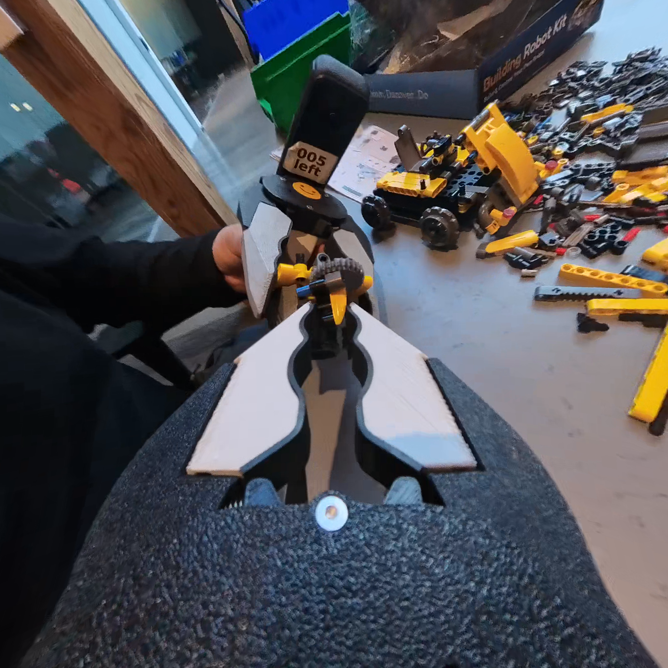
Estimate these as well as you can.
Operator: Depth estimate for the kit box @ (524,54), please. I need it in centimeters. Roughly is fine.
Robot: 35 centimetres
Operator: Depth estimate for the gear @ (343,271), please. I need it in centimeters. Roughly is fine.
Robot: 14 centimetres
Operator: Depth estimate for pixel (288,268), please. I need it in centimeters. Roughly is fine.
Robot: 15 centimetres
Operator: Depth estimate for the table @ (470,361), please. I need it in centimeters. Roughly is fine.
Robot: 20 centimetres
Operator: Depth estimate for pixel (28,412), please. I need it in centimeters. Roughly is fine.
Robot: 21 centimetres
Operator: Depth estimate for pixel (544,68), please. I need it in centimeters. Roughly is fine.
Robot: 38 centimetres
